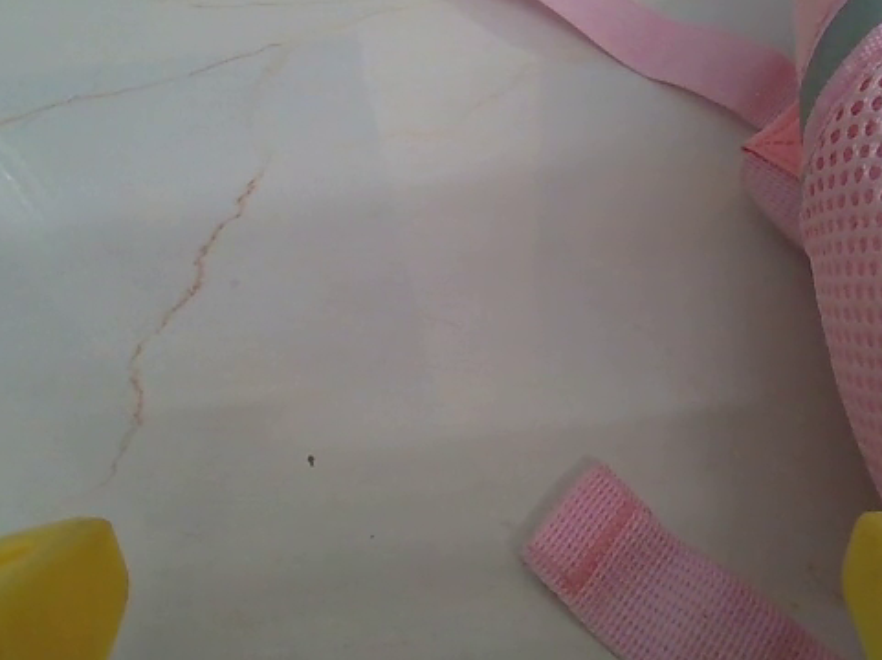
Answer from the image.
how far left right up down to get on the short pink webbing strap at (692, 626)
Give it in centimeters.
right 4.0, down 4.5
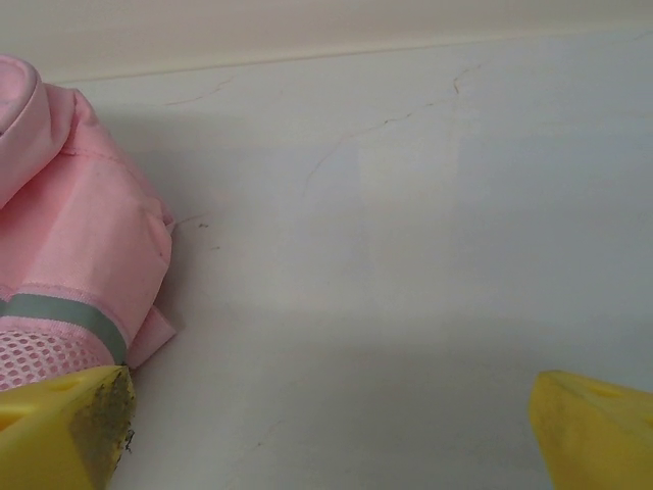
how far left right up down to get on the pink fabric at (85, 224)
Give it in centimeters.
left 10.3, up 0.5
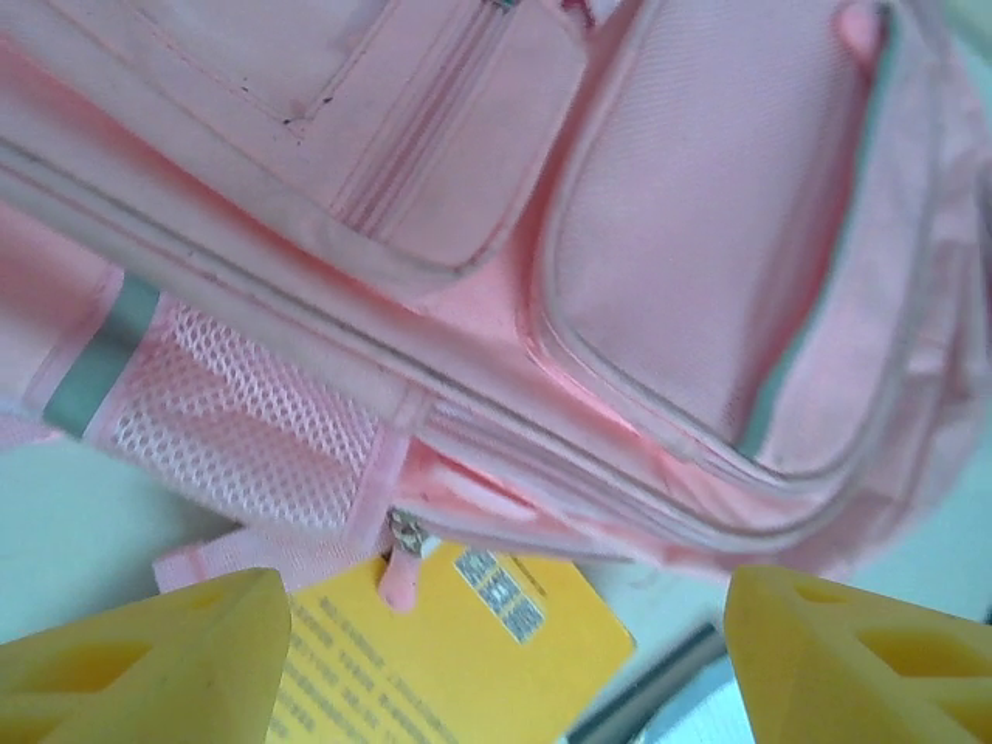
how far left right up down to get on the bag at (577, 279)
Give it in centimeters.
right 2.2, up 1.7
